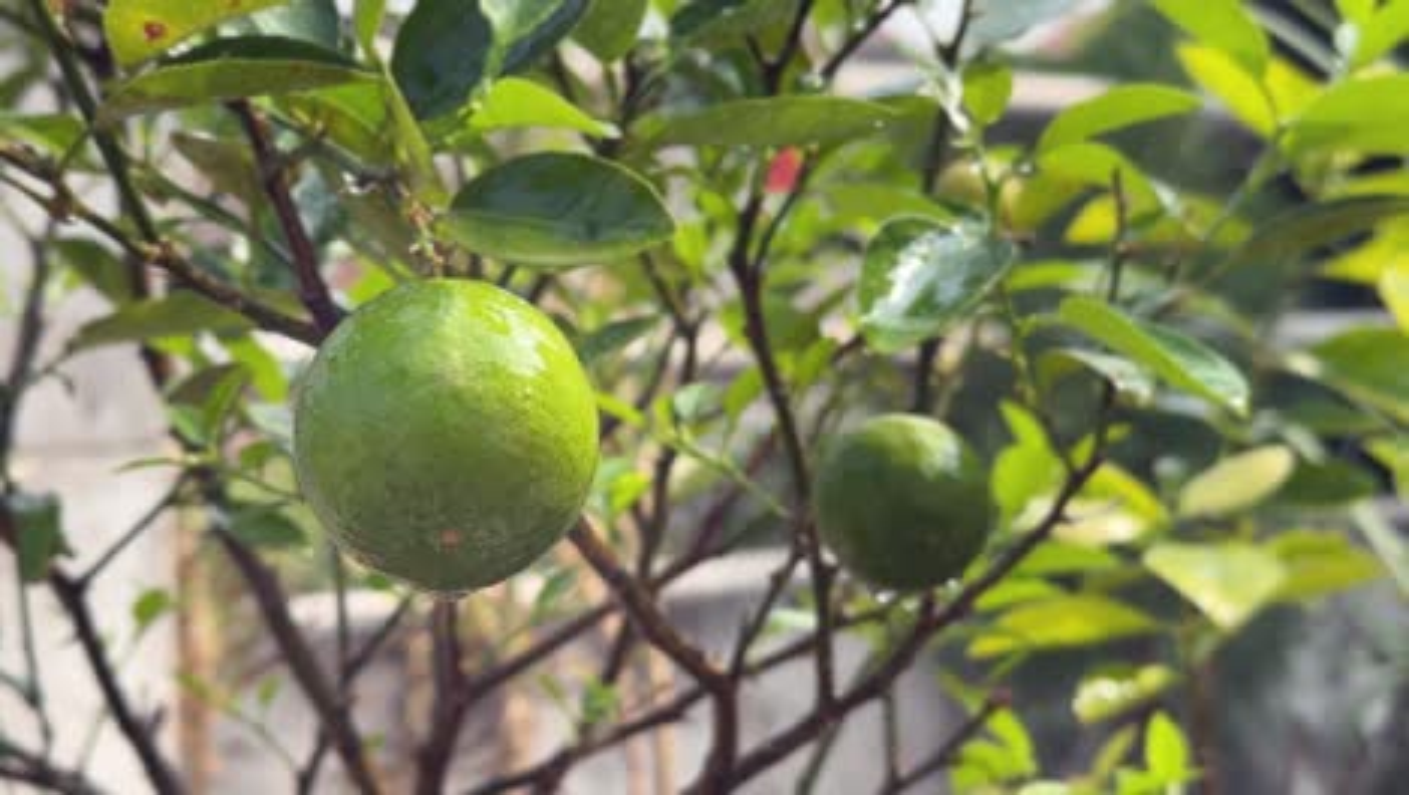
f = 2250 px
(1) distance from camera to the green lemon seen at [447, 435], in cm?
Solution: Roughly 38.7 cm.
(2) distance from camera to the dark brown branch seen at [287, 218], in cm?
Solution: Roughly 43.7 cm.
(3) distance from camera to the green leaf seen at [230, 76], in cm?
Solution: Roughly 38.0 cm.
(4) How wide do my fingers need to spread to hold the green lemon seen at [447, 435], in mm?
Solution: 52 mm, roughly.
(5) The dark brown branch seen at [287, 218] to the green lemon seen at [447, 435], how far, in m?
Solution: Best guess: 0.074 m.
